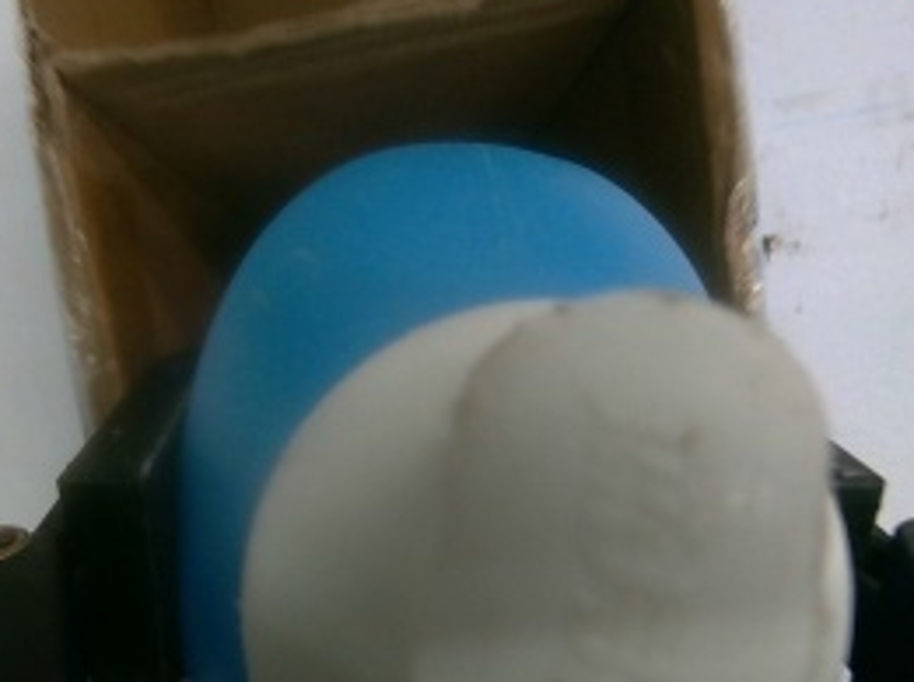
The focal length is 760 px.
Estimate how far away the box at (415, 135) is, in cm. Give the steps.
Physical size ≈ 10.1 cm
Edge pixels: (51, 184), (738, 93)
Size in the image = √((738 − 51)² + (184 − 93)²) = 693 px
Depth = focal length × physical size / size in the image = 760 × 10.1 / 693 = 11.1 cm
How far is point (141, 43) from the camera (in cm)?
16.4
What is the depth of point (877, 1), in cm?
26.2
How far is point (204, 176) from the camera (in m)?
0.171
